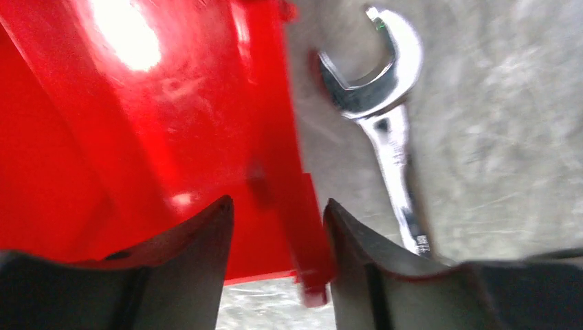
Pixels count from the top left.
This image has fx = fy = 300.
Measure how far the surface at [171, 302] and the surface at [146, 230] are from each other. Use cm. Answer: Estimated: 11.2 cm.
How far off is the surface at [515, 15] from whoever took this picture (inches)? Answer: Close to 5.4 in.
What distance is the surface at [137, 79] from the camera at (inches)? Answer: The camera is 5.5 in from the surface at [137, 79].
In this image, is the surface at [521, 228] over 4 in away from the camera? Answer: Yes.
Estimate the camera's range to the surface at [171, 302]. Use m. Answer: It's 0.072 m away.
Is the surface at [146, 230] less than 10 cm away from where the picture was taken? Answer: No.
